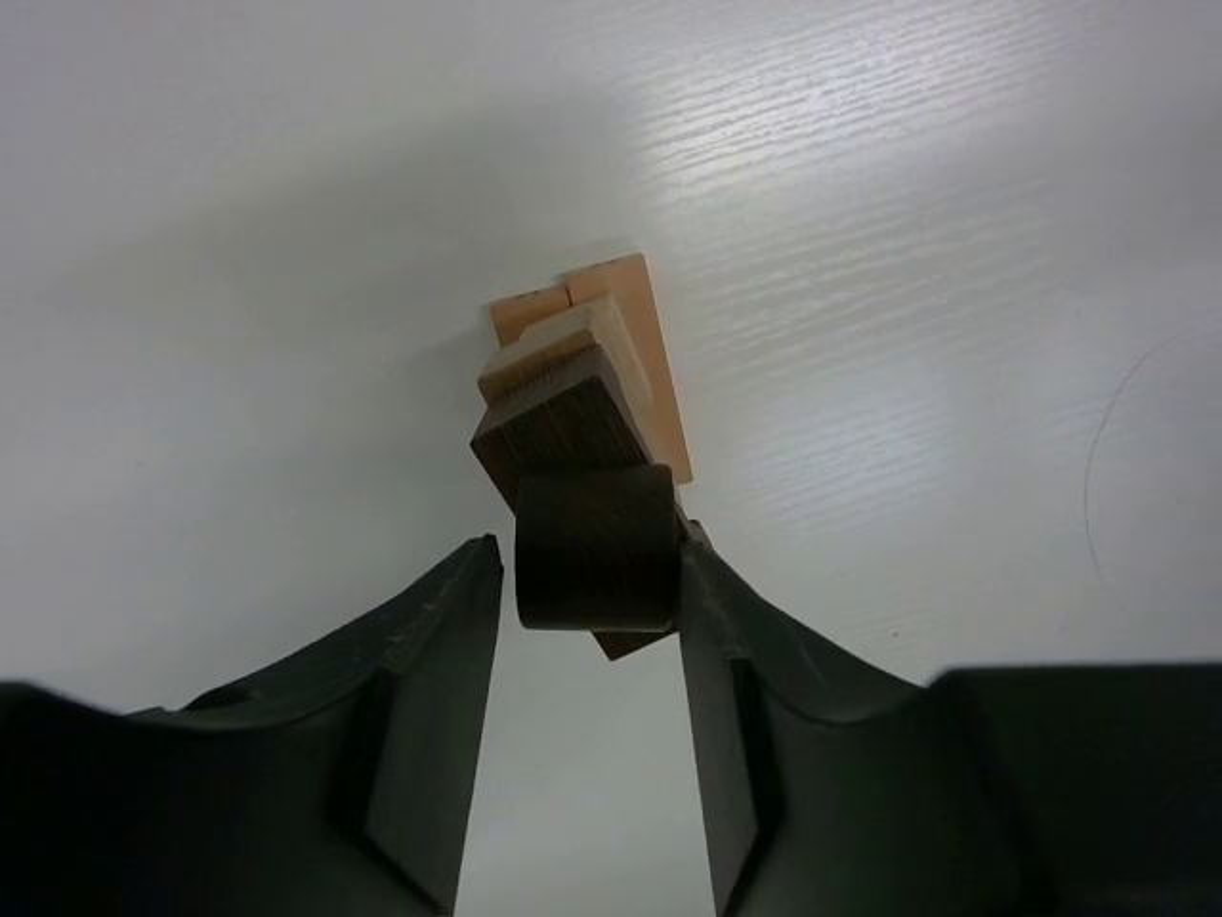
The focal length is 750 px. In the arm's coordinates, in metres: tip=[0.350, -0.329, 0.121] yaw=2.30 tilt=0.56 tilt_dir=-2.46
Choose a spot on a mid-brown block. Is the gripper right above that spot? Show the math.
Mid-brown block: pixel (621, 277)
Going straight down, the gripper lands at: (584, 552)
Offset right in the image ≈ 0.011 m
Offset up in the image ≈ 0.045 m
Image right, in the arm's axes = (cos(yaw), sin(yaw)) = (cos(2.30), sin(2.30)) = (-0.666, 0.746)
Image up, in the arm's axes = (-sin(yaw), cos(yaw)) = (-0.746, -0.666)
Move = offset right × image right + offset up × image up = 0.011 × (-0.666, 0.746) + 0.045 × (-0.746, -0.666) = (-0.041, -0.022) m
Goal = tip + move = (0.350, -0.329) + (-0.041, -0.022) = (0.309, -0.351) m
Distance to move = √((-0.041)² + (-0.022)²) = 0.047 m
Lined up (within 0.02 m)? 0.047 ≥ 0.02, so no
